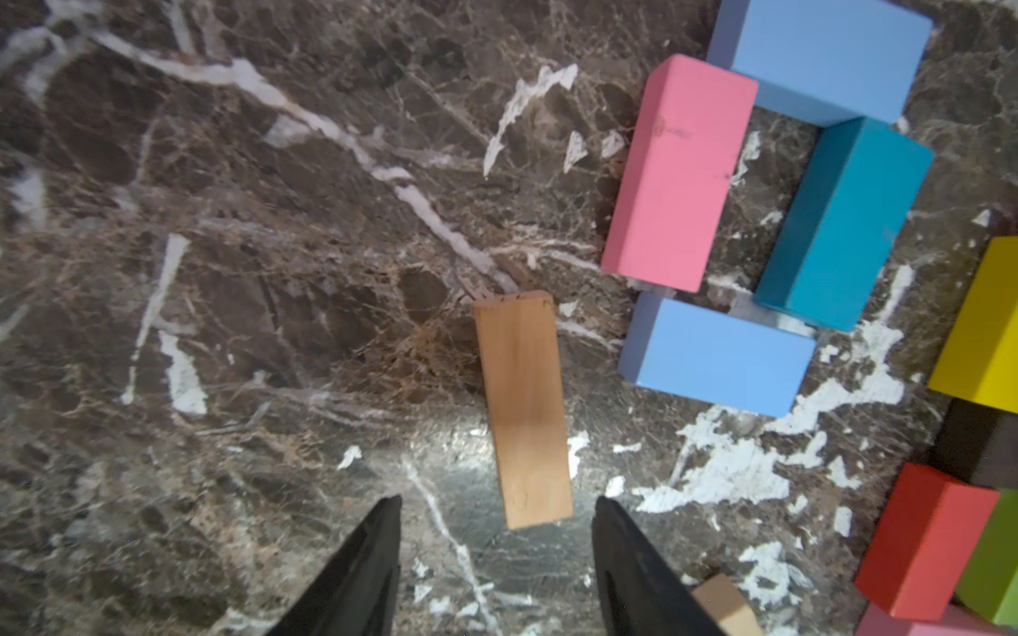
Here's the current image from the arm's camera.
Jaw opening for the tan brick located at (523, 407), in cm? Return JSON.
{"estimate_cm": 2.5}
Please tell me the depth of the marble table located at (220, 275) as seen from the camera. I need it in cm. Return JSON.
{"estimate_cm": 11.2}
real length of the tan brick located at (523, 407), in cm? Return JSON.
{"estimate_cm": 7.6}
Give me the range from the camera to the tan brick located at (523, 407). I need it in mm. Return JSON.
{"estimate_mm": 115}
